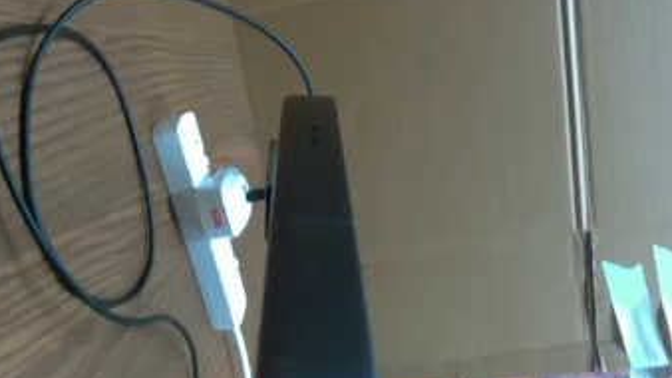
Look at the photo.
How far is pixel (x=430, y=54) from me, looking through this camera in centimeters?
91.8 centimeters
How far away from the viewer does pixel (x=114, y=303) sit in centimeters?
40.8 centimeters
If I'm looking through this camera, how far away is pixel (x=406, y=357) in centimeters?
100.2 centimeters
As seen in the photo, which lies farther from the camera: pixel (x=36, y=80) or pixel (x=148, y=42)?
pixel (x=148, y=42)
